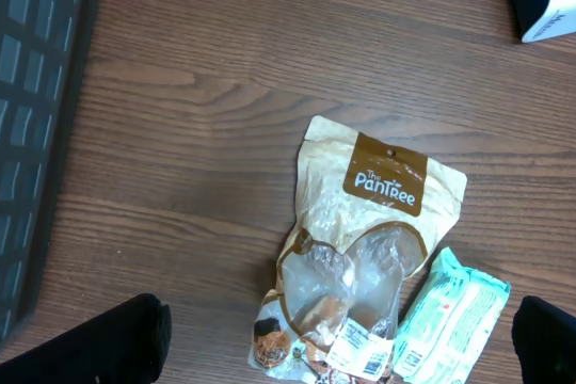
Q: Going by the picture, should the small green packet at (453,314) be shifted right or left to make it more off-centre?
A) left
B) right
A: B)
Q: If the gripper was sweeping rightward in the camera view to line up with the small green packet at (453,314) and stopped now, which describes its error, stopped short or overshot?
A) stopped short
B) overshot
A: A)
